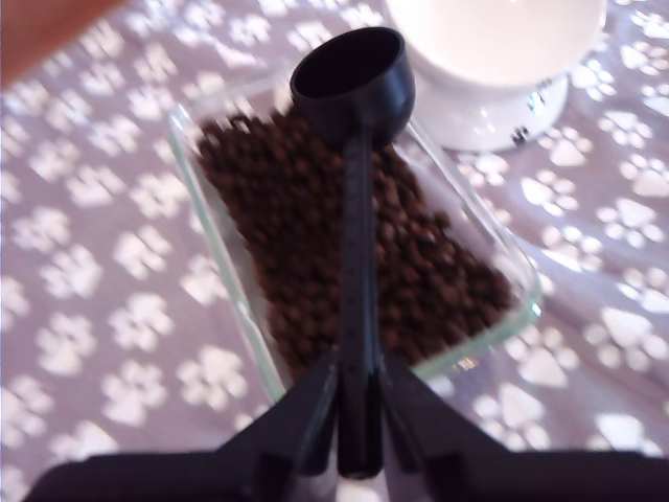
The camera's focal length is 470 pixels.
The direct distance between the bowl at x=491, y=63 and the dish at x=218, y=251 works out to 0.180 m.
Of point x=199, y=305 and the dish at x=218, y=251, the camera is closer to the dish at x=218, y=251.
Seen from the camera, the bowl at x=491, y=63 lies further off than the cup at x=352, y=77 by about 0.071 m.
